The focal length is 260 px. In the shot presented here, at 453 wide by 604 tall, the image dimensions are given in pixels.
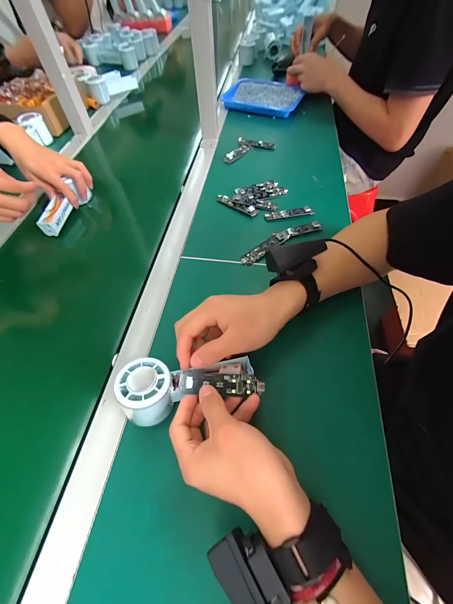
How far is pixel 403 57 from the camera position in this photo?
1.962 feet

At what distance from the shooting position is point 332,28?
0.757m

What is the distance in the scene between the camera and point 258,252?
444 mm

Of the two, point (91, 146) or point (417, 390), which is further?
point (91, 146)

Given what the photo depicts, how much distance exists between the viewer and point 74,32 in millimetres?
1120

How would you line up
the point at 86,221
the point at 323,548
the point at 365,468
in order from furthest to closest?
the point at 86,221 → the point at 365,468 → the point at 323,548

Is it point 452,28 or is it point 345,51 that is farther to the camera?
point 345,51

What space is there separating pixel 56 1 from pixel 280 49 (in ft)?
3.011

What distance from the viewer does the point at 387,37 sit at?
58.4cm

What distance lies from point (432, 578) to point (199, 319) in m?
0.435

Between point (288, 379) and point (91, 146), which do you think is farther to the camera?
point (91, 146)

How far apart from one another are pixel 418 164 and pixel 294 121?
93.4 cm

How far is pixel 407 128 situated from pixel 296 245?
22.89 inches

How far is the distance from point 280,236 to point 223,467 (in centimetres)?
36.1

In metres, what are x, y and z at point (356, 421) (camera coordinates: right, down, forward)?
(0.158, 0.145, 0.317)

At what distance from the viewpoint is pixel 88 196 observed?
0.566 m

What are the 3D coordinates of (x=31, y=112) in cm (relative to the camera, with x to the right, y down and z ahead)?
(-47.2, -45.8, 63.1)

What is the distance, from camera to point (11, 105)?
63.6 centimetres

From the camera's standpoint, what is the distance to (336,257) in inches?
13.60

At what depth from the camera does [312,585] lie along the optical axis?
0.576 ft

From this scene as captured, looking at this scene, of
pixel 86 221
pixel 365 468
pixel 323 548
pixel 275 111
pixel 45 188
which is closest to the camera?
pixel 323 548

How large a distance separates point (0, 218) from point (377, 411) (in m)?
0.608

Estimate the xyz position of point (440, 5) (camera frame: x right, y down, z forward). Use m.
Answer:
(0.416, -0.576, 0.506)
